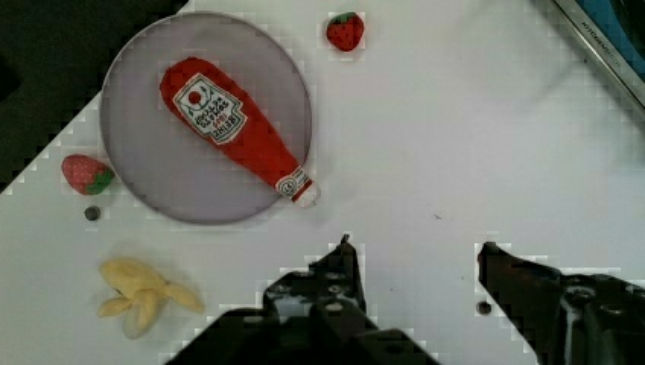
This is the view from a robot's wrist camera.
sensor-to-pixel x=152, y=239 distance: 543 mm.
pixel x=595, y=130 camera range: 566 mm.
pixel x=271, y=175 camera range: 506 mm.
